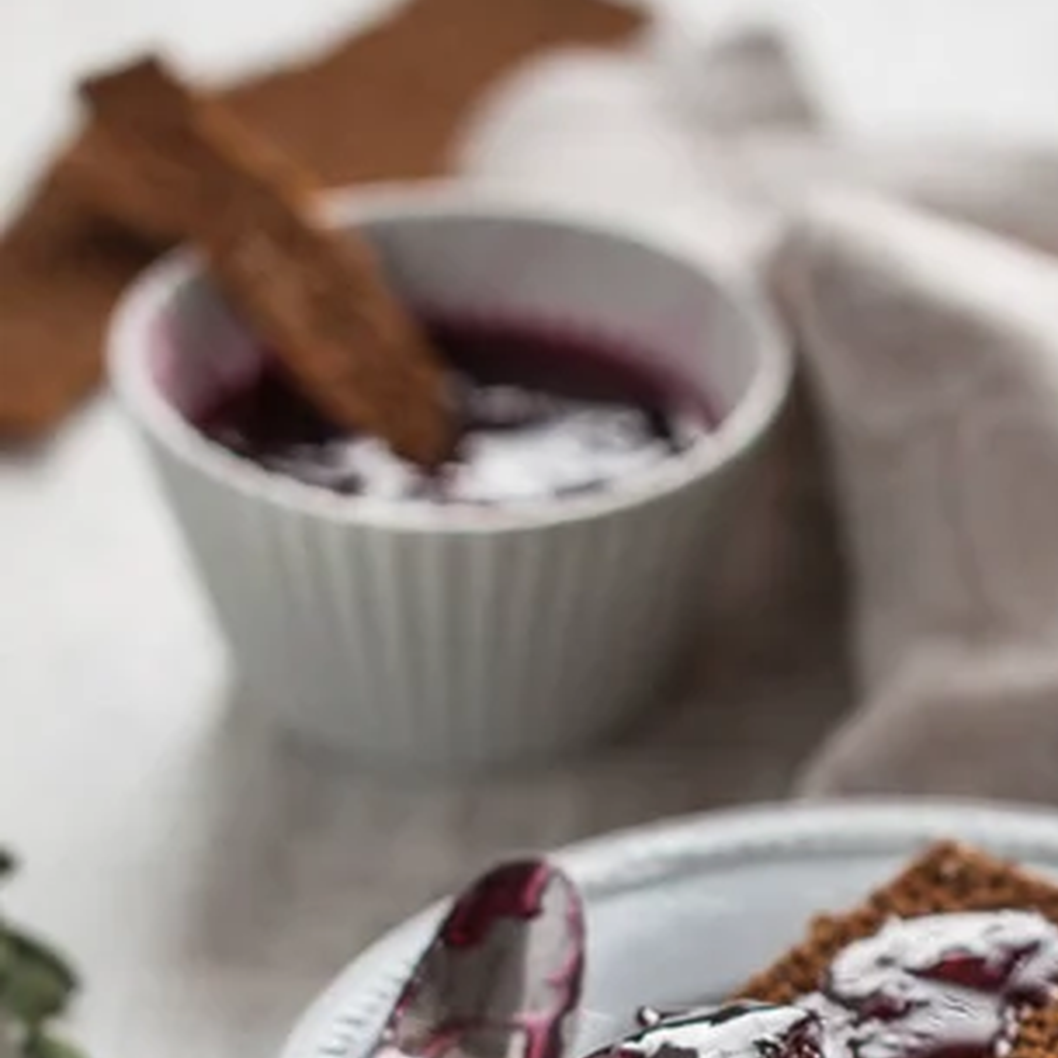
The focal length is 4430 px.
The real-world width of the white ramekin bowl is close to 90 mm.
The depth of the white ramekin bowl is 649 mm.
